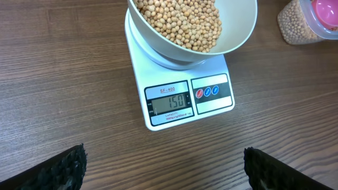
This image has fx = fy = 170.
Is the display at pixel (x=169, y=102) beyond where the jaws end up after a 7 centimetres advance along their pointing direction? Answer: yes
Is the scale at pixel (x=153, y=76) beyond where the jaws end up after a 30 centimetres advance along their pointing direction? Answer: no
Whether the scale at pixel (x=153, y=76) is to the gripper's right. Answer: no
